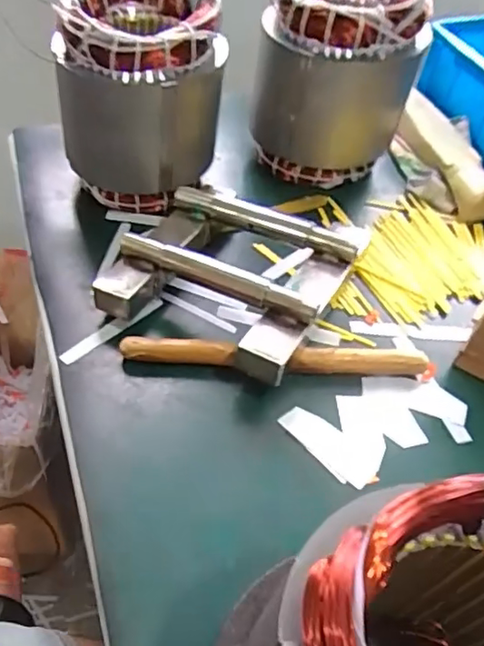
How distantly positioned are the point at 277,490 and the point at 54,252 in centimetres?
32.2

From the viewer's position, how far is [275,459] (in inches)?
16.83

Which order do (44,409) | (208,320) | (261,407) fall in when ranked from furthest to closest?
(44,409) > (208,320) > (261,407)

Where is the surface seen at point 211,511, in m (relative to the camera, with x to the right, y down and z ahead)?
(-0.025, 0.143, 0.394)

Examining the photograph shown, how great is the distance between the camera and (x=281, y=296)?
45.8cm

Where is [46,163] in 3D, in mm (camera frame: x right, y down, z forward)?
(-229, -170, 653)

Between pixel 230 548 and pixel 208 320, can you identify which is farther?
pixel 208 320

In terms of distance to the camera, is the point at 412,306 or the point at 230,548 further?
the point at 412,306

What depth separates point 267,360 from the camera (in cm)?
43.1

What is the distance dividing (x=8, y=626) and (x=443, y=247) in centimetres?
57.9

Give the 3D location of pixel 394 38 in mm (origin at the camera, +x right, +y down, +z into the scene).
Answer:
(124, -238, 590)

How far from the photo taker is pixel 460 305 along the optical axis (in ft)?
1.867

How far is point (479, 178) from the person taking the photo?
65.1cm

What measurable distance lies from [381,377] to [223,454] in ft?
0.497

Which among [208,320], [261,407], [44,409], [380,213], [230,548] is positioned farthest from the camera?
[44,409]

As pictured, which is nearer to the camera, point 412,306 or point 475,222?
point 412,306

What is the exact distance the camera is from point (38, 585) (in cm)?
97.6

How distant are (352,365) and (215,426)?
0.126 m

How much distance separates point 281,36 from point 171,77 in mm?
131

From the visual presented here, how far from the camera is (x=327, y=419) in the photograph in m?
0.456

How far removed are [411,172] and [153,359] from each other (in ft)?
1.322

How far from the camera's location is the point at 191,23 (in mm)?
514

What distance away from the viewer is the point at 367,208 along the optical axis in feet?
2.168
